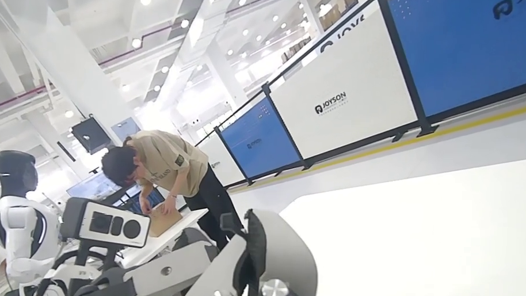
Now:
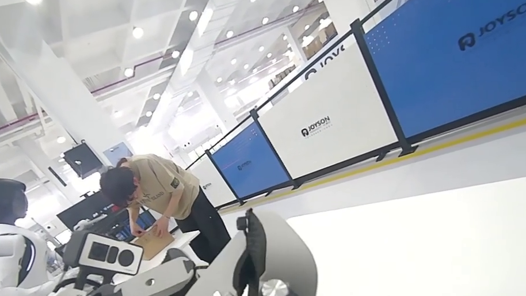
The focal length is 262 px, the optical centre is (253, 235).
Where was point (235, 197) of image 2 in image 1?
[243, 177]
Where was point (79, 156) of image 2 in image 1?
[87, 131]
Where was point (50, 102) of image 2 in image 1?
[57, 74]
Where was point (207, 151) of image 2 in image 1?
[216, 129]
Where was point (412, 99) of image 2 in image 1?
[436, 74]
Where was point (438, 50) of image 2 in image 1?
[469, 19]
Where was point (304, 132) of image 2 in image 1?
[317, 109]
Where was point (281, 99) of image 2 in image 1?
[294, 73]
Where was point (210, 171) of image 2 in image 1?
[219, 150]
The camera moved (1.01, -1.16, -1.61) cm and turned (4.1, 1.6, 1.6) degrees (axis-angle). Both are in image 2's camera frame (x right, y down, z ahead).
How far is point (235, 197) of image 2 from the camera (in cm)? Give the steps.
In image 1: (243, 177)
Lens distortion: small
Without the rotation = (243, 177) rotated by (-4.1, -1.6, -1.6) degrees = (235, 197)
Disparity in x = 235 − 235 = 0 px, too small to triangulate
Estimated depth ≈ 412.8 cm
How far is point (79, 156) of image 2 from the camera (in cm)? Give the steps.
In image 1: (87, 131)
Lens distortion: too large to triangulate
Estimated depth ≈ 442.9 cm
